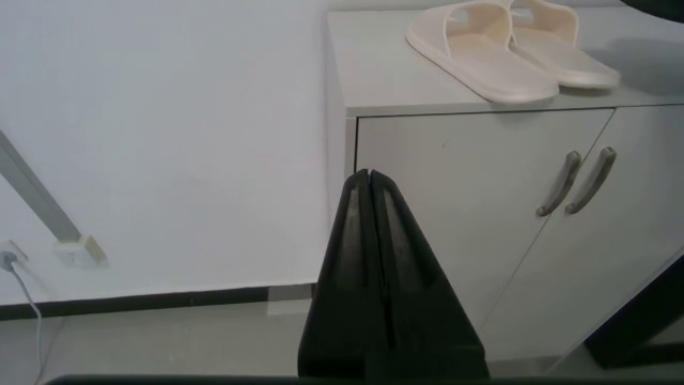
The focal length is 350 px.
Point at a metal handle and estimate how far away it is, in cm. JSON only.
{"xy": [606, 158], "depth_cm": 38.1}
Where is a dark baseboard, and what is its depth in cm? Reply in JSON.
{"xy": [250, 294], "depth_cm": 101.4}
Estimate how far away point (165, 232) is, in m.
0.818
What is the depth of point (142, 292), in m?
0.966
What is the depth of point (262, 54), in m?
0.576
